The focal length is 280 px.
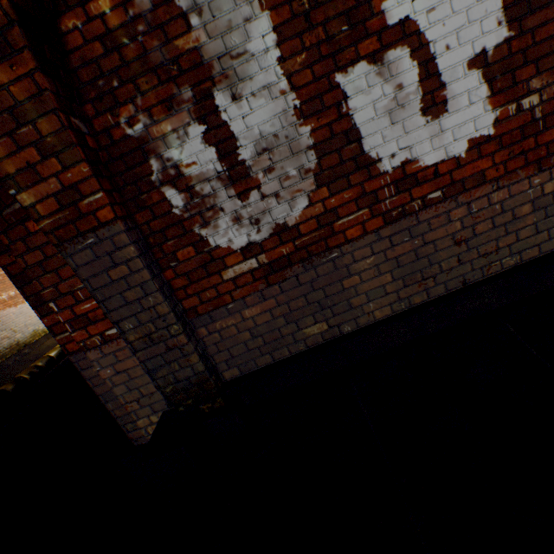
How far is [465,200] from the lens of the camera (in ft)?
6.89

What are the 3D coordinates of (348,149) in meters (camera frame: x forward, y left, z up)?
(1.97, -0.51, 0.91)

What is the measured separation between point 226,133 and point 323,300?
4.72 ft

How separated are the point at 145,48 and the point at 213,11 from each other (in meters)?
0.48

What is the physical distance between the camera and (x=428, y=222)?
2.14 metres

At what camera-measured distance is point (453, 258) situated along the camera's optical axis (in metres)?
2.22

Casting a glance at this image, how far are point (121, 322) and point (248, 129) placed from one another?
166 centimetres

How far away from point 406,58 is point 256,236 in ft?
5.06

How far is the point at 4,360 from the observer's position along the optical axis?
10000mm

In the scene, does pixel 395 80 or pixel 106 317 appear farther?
pixel 106 317

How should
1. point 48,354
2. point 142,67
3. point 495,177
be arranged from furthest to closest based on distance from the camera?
1. point 48,354
2. point 495,177
3. point 142,67

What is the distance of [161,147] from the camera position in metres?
1.91

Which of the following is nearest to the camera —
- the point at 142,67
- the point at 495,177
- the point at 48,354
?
the point at 142,67

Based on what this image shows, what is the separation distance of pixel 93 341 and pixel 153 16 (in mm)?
2275

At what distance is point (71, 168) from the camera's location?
1713mm

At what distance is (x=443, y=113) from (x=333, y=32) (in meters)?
0.92

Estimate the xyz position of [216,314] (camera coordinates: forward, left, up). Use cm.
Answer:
(228, 49, -31)

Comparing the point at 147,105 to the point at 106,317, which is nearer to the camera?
the point at 147,105

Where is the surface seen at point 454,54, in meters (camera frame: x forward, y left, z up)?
(1.83, -1.17, 1.47)

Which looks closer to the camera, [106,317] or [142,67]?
[142,67]

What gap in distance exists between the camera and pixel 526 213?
7.04 ft

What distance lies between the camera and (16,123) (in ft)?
5.24

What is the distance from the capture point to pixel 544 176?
2.07m
